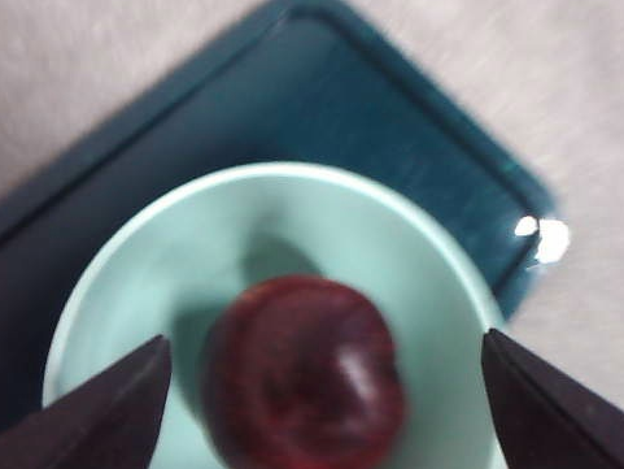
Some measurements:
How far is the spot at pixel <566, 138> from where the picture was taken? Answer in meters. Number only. 0.277
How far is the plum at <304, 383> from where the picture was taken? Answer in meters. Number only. 0.159
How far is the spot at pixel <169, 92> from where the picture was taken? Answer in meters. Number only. 0.233
